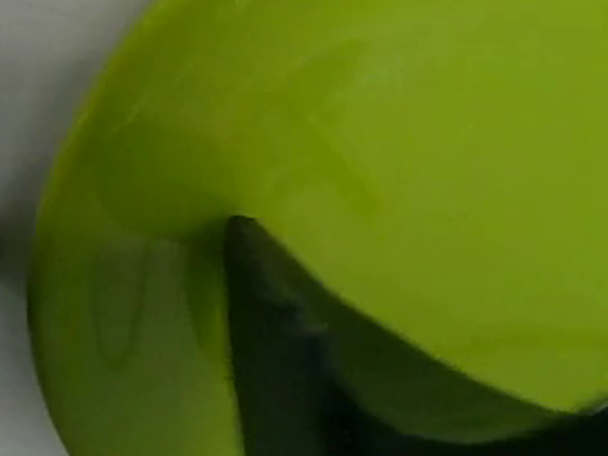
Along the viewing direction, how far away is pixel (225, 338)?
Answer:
16cm
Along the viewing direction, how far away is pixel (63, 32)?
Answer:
13cm
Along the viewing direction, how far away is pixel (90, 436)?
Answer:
16cm
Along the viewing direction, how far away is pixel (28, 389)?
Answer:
16cm
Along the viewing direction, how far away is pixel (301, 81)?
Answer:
14cm
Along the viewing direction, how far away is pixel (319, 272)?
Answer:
16cm
